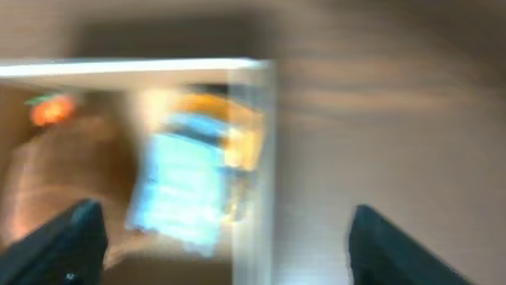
Question: Because of the container located at (165,280), which side of the frame is the safe lane, left or right?
A) right
B) left
Answer: A)

Question: If the brown furry toy located at (75,165) were slid sideways to the farther side edge of the photo, which edge would it reach, right or left?
A) right
B) left
Answer: A)

Question: Turning the image 90 degrees clockwise, in which half would the brown furry toy located at (75,165) land, bottom or top?
A) bottom
B) top
Answer: B)

